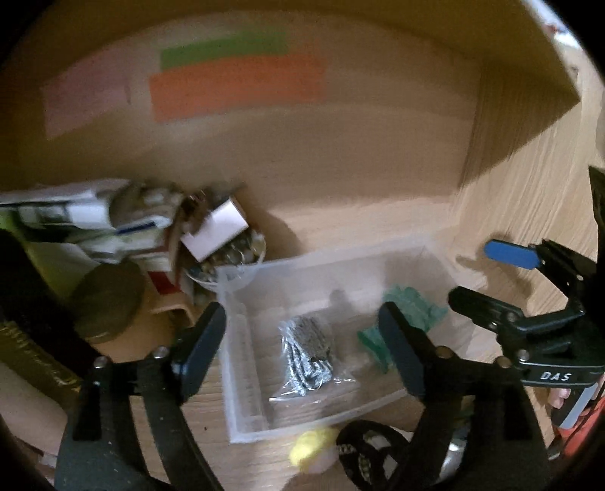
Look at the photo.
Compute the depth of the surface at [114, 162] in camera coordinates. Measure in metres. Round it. 0.20 metres
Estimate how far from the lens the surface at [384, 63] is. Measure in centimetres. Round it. 23 centimetres
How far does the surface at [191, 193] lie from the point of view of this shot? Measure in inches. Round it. 11 inches
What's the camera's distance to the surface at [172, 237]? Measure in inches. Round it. 8 inches
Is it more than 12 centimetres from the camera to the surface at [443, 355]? No
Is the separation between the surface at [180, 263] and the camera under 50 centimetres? Yes
